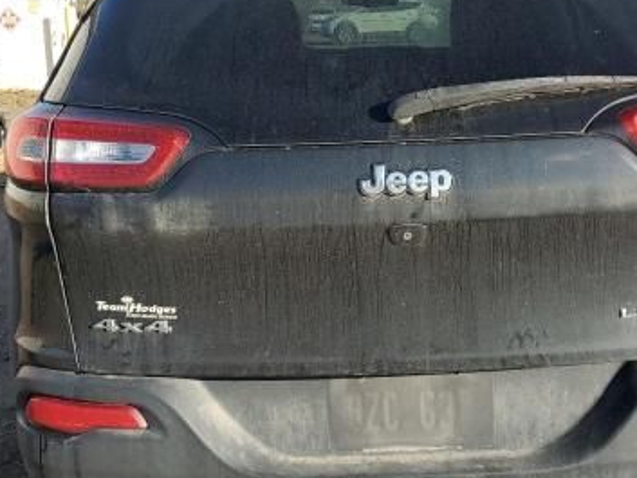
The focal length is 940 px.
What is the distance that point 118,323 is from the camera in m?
2.27

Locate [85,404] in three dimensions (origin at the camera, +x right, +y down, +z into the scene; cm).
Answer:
(-56, 40, 231)

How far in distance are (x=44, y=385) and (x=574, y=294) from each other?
4.26ft

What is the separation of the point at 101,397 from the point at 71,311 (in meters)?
0.22

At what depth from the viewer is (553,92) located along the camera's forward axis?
2.16 meters

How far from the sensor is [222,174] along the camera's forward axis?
2177mm

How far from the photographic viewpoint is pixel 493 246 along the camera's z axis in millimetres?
2135

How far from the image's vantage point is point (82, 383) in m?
2.30

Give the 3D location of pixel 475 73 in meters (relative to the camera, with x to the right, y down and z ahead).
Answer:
(0.37, -0.39, 2.21)

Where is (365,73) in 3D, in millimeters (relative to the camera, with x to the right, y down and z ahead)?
(113, -397, 2245)

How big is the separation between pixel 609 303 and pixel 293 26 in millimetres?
1027

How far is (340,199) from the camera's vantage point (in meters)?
2.13

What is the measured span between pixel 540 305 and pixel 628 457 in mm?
418

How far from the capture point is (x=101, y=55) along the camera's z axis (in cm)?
241

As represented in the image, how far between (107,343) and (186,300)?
230 mm

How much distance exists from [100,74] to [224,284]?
24.7 inches

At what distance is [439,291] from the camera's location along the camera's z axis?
2163mm

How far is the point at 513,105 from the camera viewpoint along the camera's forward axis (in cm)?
216
